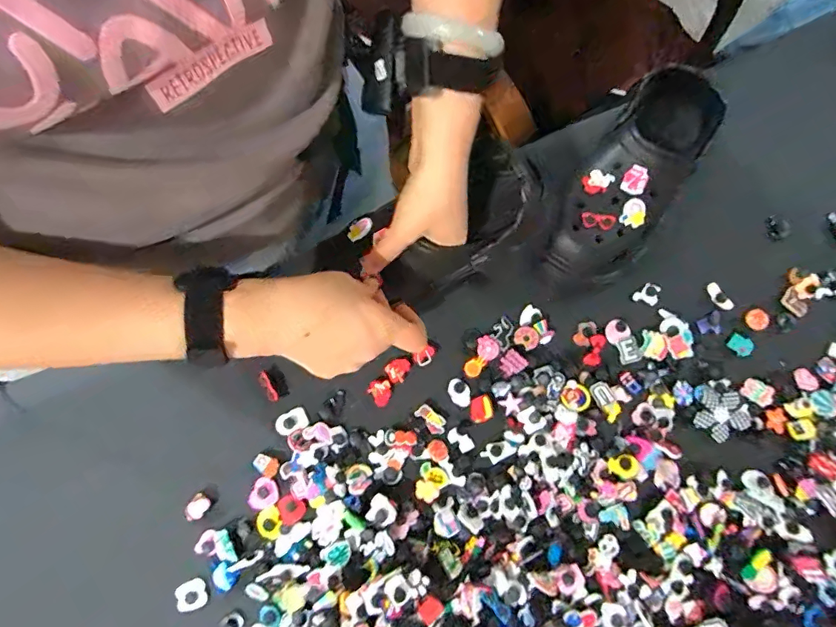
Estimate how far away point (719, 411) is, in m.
0.48
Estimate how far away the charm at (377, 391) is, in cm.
48.1
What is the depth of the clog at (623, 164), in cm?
47.5
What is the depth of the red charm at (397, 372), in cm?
48.5
